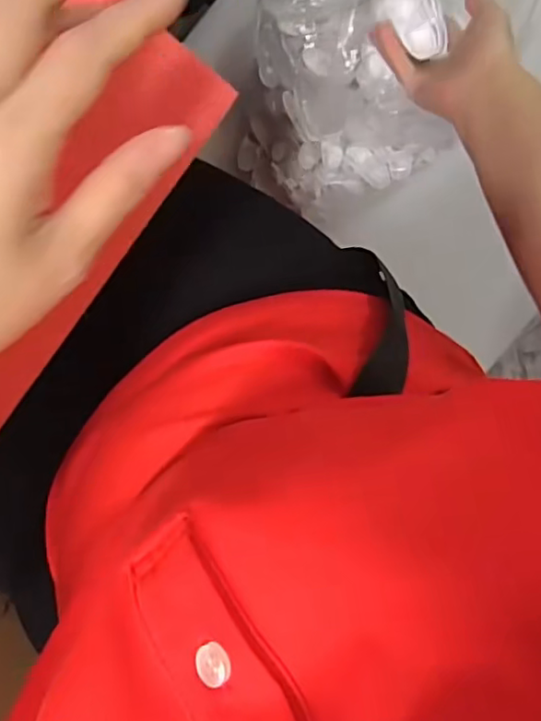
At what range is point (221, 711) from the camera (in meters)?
0.195

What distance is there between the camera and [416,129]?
64.0cm

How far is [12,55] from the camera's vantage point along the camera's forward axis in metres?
0.171

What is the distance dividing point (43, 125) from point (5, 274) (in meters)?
0.044

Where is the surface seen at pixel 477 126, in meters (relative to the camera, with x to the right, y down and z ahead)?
(0.135, -0.154, 0.394)

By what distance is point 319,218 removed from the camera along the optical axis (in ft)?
2.285

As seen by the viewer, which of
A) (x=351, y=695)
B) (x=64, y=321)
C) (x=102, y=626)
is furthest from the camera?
(x=64, y=321)

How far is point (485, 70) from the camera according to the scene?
406 mm

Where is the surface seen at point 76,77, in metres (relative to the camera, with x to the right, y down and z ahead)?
(-0.056, -0.082, 0.167)

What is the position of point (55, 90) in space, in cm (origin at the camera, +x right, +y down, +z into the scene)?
(-6.1, -7.7, 16.4)

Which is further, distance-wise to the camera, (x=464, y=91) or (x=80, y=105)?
(x=464, y=91)

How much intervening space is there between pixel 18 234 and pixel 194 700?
0.146 m

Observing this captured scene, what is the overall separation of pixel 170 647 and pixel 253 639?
2.8 cm

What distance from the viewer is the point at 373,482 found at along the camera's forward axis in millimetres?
219

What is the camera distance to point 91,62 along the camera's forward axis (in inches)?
6.64

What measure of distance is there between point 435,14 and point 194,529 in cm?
43.4

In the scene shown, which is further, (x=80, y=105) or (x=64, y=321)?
(x=64, y=321)

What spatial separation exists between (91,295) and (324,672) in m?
0.195

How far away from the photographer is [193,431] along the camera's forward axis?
34.3cm

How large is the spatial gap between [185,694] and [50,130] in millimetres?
170

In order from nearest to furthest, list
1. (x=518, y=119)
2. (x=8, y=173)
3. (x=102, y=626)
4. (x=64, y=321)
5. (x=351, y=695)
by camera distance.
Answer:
(x=8, y=173), (x=351, y=695), (x=102, y=626), (x=64, y=321), (x=518, y=119)

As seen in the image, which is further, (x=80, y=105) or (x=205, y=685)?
(x=205, y=685)

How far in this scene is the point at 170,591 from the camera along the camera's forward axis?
0.697ft
